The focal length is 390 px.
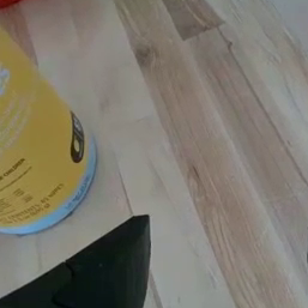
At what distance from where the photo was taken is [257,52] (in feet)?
1.04

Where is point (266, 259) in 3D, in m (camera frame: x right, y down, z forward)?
(0.073, 0.068, 0.245)

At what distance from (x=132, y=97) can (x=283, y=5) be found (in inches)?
6.07

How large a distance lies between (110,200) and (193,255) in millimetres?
76

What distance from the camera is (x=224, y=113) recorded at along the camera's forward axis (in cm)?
30.1

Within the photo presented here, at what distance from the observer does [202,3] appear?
357mm

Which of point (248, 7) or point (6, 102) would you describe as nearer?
point (6, 102)

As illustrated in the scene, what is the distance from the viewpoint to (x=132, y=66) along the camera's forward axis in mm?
346

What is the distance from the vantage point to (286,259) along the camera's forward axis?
0.24 meters

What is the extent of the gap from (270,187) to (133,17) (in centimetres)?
21.1

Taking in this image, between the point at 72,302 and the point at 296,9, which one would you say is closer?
the point at 72,302

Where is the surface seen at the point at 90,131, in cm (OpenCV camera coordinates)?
(-5.1, -1.8, 32.6)

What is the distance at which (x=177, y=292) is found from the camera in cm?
25.2

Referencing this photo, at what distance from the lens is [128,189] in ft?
0.97

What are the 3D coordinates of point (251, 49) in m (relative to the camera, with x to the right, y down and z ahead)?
(0.081, -0.087, 0.320)

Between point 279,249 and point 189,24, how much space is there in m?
0.21

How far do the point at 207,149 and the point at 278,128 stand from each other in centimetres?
5.5

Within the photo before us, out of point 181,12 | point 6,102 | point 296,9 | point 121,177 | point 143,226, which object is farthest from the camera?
point 181,12

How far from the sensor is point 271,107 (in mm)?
292

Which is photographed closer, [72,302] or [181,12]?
[72,302]

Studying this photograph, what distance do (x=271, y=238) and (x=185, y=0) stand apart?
9.22 inches

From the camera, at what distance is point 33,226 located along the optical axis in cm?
28.8

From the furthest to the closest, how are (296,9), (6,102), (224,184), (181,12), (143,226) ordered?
(181,12)
(296,9)
(224,184)
(6,102)
(143,226)
